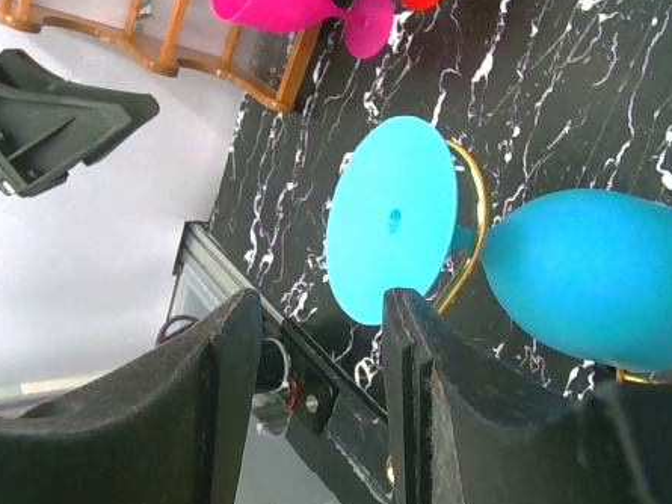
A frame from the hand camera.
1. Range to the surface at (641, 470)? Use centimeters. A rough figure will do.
Estimated at 3 cm.
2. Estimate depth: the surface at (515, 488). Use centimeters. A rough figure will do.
That's 5 cm.
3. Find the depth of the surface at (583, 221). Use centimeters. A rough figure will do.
25 cm from the camera.
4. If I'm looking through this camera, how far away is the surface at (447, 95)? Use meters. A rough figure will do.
0.54 m.
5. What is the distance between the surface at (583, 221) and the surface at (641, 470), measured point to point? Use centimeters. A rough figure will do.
My estimate is 23 cm.
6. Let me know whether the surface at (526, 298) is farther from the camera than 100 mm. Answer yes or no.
Yes
